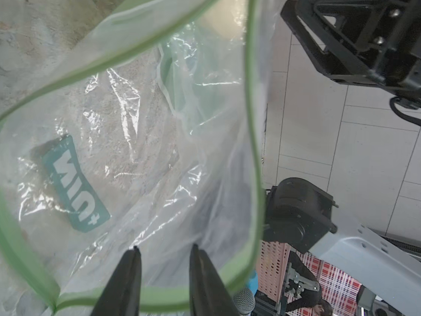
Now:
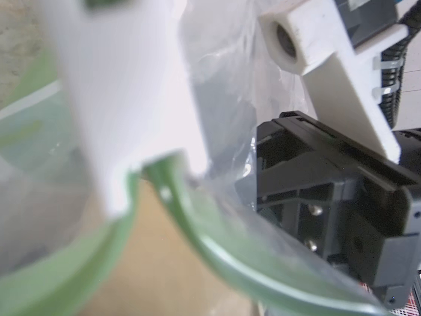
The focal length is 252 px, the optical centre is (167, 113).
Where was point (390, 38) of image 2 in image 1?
moved
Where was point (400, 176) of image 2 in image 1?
moved
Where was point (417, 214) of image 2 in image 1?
moved
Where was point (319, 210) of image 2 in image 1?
moved
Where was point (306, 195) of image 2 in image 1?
moved
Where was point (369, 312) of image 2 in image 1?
moved
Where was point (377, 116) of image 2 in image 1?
moved
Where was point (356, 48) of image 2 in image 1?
moved
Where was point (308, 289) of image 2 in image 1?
moved
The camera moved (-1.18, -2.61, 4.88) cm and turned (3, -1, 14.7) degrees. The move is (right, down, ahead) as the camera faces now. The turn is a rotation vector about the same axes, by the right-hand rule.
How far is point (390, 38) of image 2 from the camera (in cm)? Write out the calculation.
Match in image 1: it moved, so can't triangulate
Depth by eye ~ 11.0 cm
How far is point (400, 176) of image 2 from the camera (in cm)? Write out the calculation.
Match in image 1: it moved, so can't triangulate
Depth by eye ~ 10.6 cm
